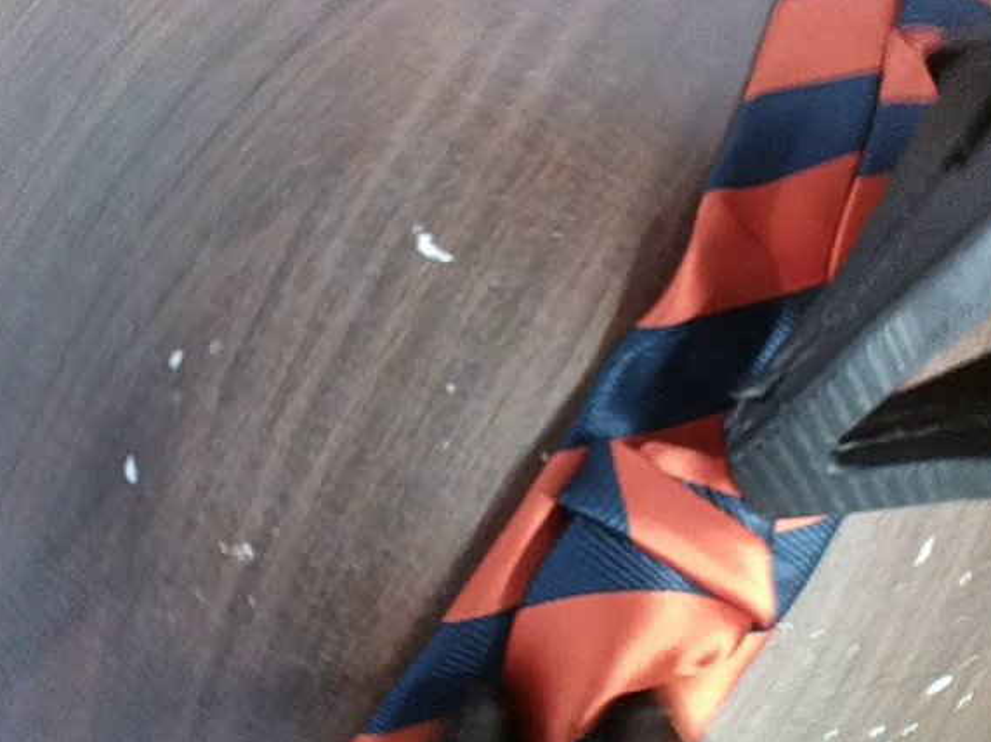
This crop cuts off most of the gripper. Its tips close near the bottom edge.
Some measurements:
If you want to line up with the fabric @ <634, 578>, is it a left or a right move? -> right
